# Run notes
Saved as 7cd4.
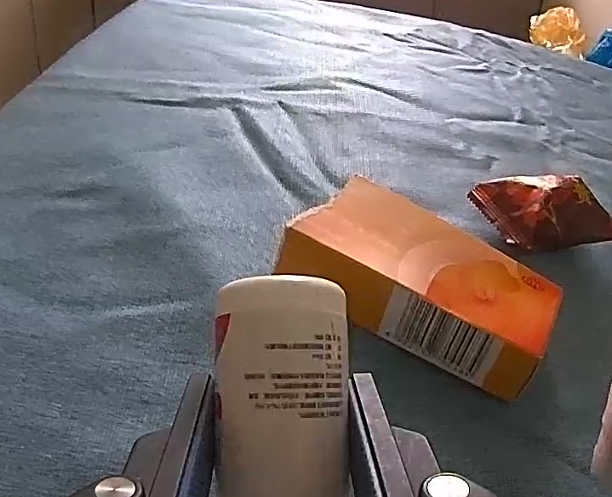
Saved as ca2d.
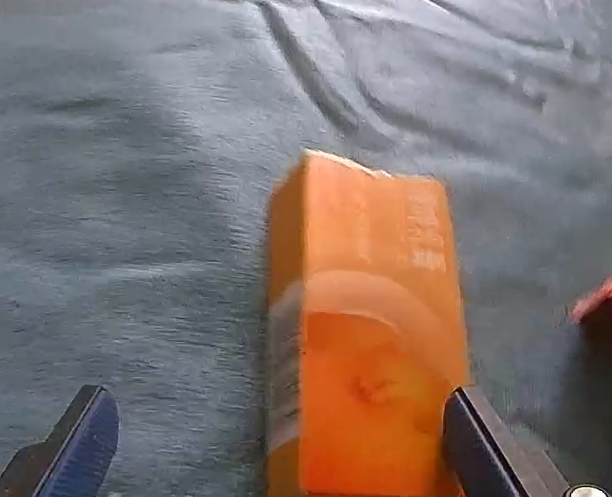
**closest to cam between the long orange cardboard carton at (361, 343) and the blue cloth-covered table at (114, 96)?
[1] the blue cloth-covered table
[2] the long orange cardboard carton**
[2] the long orange cardboard carton

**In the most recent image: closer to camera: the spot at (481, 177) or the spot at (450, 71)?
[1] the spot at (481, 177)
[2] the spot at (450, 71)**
[1] the spot at (481, 177)

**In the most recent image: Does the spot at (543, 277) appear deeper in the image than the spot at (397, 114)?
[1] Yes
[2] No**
[2] No

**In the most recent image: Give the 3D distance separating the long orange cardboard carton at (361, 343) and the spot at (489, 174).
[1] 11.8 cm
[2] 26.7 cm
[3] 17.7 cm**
[1] 11.8 cm

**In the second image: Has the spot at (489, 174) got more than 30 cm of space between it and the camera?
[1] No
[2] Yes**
[1] No

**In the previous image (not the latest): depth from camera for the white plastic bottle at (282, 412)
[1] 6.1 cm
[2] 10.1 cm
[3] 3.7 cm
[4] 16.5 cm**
[2] 10.1 cm

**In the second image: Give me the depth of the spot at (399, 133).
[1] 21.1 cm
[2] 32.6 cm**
[1] 21.1 cm

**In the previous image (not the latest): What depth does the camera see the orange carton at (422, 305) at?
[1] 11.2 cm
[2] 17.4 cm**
[2] 17.4 cm

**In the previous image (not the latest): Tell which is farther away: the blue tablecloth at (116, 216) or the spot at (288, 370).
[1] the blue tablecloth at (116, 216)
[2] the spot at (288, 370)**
[1] the blue tablecloth at (116, 216)

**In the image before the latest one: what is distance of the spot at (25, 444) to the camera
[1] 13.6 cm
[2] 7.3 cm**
[1] 13.6 cm

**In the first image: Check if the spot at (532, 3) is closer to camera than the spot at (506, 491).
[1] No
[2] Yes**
[1] No

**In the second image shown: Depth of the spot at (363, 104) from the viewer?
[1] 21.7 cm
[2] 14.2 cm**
[1] 21.7 cm

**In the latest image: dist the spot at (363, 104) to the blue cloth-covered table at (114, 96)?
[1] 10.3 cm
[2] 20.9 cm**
[1] 10.3 cm

